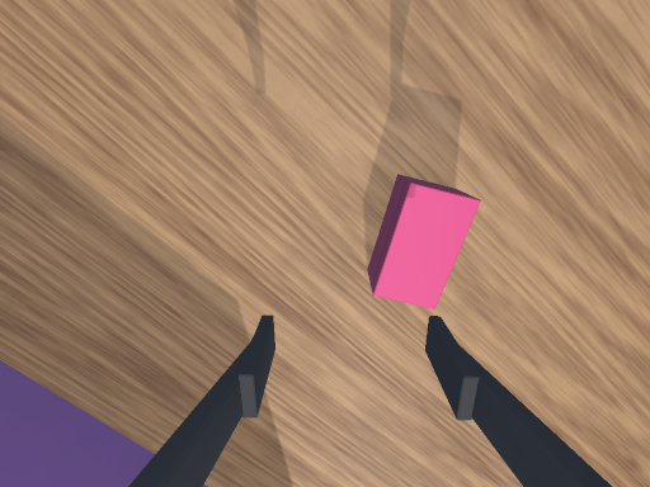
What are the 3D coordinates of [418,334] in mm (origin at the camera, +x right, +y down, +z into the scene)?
(79, 77, 257)

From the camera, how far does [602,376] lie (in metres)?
0.264

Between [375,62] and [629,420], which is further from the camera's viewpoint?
[629,420]

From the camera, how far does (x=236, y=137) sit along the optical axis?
210 mm

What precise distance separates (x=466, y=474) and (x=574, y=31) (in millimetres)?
387

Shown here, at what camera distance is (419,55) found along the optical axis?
189mm

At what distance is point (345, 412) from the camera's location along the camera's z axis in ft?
0.950

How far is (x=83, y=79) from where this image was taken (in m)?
0.201

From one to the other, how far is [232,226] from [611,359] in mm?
333

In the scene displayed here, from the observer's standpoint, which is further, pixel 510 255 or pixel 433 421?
pixel 433 421

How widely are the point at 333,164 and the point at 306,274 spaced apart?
88 mm

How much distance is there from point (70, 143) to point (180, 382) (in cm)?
21.8

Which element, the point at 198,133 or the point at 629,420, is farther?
the point at 629,420

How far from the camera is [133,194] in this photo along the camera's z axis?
22.6cm

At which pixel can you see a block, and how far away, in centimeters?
[419,241], 18.5 centimeters

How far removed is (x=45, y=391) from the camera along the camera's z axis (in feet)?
1.392

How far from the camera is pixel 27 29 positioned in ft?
0.632

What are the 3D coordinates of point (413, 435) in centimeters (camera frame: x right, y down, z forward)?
(8.6, 18.8, 29.6)
